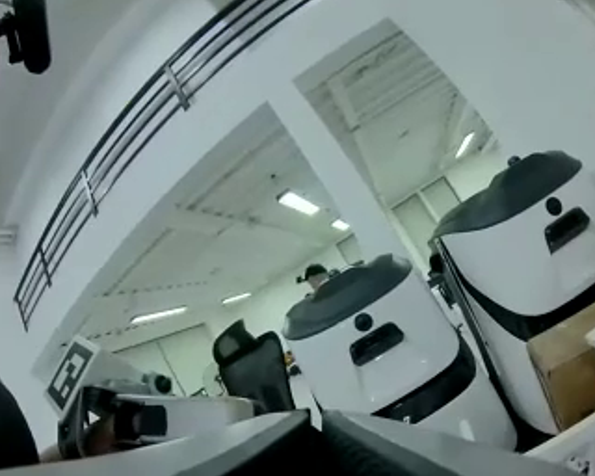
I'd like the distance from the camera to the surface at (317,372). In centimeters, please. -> It's about 84.7 cm away.
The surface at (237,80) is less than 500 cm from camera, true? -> yes
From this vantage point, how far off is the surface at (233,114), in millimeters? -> Roughly 2294 mm from the viewpoint.
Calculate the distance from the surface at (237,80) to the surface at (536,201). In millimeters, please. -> Around 2381 mm.
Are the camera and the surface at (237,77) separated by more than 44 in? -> yes
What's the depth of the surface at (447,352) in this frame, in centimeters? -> About 79.8 cm.
